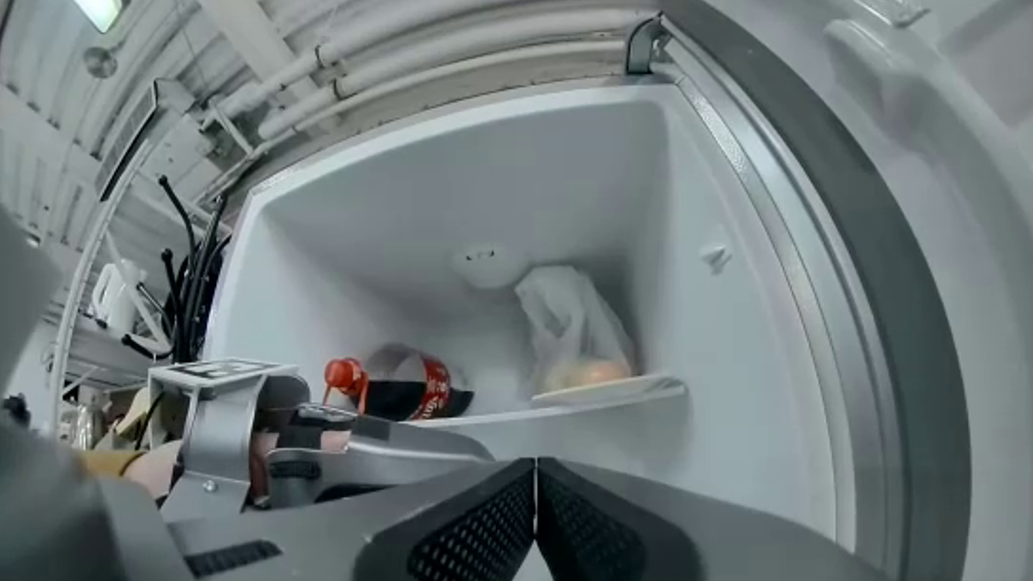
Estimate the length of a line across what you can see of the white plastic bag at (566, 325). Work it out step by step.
True size ≈ 12.3 cm
Edges: (533, 332), (617, 316)
Apparent size = sqrt((617 - 533)^2 + (332 - 316)^2) = 86 px
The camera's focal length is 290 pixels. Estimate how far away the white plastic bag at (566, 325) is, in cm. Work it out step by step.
Depth = focal length * true size / apparent size = 290 * 12.3 / 86 = 41.5 cm
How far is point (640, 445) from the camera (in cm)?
44.9
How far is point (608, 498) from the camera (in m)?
0.070
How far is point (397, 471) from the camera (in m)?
0.102
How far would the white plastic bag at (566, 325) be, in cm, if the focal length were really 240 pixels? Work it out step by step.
Depth = focal length * true size / apparent size = 240 * 12.3 / 86 = 34.3 cm
